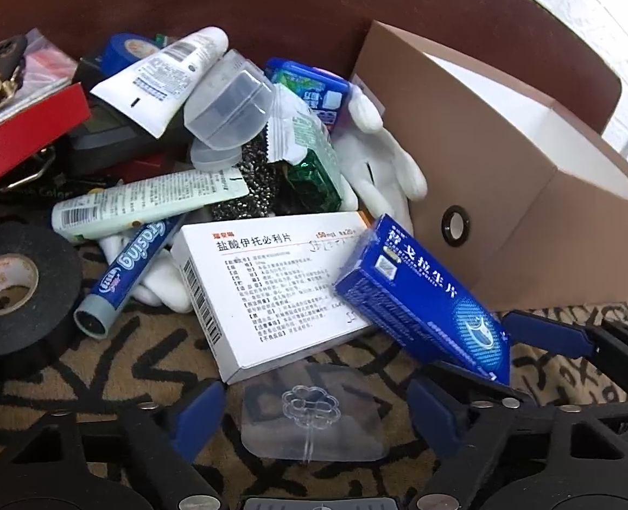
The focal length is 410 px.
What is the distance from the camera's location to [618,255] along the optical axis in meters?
0.261

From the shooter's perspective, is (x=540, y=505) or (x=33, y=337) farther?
(x=33, y=337)

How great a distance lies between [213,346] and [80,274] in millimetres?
69

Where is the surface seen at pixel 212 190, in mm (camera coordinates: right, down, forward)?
(-49, -32, 193)

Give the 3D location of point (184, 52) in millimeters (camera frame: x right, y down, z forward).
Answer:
(-81, -129, 224)

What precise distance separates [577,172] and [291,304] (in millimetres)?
460

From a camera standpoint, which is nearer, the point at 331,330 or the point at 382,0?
the point at 331,330

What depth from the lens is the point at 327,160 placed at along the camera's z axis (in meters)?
0.235

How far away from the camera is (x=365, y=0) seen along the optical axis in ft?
1.121

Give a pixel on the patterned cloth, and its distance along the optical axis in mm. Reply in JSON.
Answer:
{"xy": [85, 409], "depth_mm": 130}

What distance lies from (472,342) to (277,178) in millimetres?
142

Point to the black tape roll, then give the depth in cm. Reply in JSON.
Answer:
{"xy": [10, 292], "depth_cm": 14.8}

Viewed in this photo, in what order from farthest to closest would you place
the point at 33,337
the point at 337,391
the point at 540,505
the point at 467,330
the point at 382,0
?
the point at 382,0
the point at 467,330
the point at 337,391
the point at 33,337
the point at 540,505

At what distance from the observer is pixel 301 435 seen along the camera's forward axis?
14.7 cm

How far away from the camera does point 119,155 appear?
0.189m

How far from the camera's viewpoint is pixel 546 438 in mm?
79

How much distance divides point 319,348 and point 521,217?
12.8 cm

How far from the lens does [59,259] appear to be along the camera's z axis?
0.521ft

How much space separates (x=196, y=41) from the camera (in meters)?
0.239
